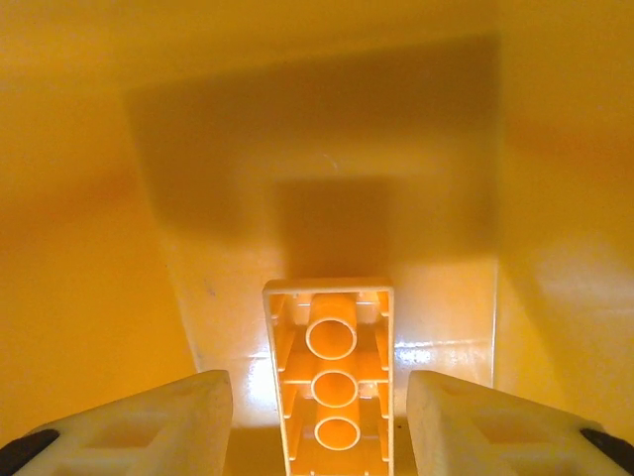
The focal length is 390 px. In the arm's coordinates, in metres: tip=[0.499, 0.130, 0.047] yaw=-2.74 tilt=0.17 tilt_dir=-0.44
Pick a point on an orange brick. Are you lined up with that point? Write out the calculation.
Orange brick: at (332, 372)
Spot straight below the gripper: (324, 361)
Offset right in the picture ≈ 0.002 m
Offset up in the picture ≈ -0.004 m
Picture right, in the arm's axes = (cos(yaw), sin(yaw)) = (cos(-2.74), sin(-2.74)) = (-0.920, -0.391)
Picture up, in the arm's axes = (-sin(yaw), cos(yaw)) = (0.391, -0.920)
Move = offset right × picture right + offset up × picture up = 0.002 × (-0.920, -0.391) + (-0.004) × (0.391, -0.920) = (-0.003, 0.003) m
New position = tip + move = (0.499, 0.130) + (-0.003, 0.003) = (0.496, 0.133) m
Length of the move = √((-0.003)² + 0.003²) = 0.004 m
Lined up (within 0.02 m)? 0.004 < 0.02, so yes
